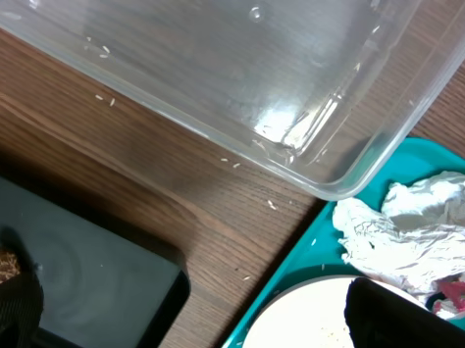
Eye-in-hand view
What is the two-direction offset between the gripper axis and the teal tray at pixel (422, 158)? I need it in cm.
19.1 cm to the right and 3.0 cm down
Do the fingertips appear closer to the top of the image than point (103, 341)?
yes
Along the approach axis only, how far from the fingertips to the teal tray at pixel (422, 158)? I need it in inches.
6.9 in
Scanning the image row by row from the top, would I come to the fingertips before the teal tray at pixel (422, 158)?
no
